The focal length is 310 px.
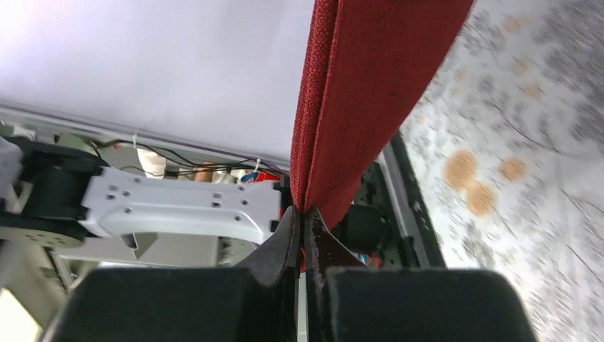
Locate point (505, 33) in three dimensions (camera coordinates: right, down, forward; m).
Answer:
(0.190, -0.133, 0.289)

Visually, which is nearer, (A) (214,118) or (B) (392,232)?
(B) (392,232)

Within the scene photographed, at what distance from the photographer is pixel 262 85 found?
57.5 centimetres

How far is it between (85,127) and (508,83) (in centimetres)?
70.0

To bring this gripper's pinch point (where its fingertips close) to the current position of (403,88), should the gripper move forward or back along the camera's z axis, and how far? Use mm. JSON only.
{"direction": "back", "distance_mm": 26}

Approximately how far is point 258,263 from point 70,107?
67.9 cm

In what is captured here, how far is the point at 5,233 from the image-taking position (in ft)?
0.926

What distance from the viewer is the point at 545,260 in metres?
0.220

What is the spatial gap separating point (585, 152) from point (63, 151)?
0.453 m

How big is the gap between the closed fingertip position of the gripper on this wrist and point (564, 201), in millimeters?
197

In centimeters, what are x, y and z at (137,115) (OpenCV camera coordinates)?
(-33.1, -11.7, 60.6)

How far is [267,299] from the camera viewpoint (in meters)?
0.045

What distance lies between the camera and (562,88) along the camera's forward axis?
23.2 centimetres

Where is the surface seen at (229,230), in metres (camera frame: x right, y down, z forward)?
(-0.080, 0.059, 0.325)

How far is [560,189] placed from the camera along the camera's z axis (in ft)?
0.720

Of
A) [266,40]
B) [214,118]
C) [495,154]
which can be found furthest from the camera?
[214,118]

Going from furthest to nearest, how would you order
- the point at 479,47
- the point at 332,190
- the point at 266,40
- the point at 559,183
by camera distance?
the point at 266,40 → the point at 479,47 → the point at 559,183 → the point at 332,190

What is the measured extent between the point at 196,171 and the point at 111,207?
418 mm

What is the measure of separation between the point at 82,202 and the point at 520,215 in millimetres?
396

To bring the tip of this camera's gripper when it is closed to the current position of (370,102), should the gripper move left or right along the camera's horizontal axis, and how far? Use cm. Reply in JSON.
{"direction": "right", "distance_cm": 2.6}

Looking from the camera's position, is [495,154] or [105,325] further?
[495,154]

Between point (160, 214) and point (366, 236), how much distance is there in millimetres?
232

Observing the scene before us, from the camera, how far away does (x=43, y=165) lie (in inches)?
12.13

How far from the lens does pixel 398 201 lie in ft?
1.276

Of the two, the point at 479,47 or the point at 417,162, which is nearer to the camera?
the point at 479,47

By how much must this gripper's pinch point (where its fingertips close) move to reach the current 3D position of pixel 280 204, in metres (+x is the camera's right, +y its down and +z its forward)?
(-0.025, 0.014, 0.185)

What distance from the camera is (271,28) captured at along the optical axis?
490 millimetres
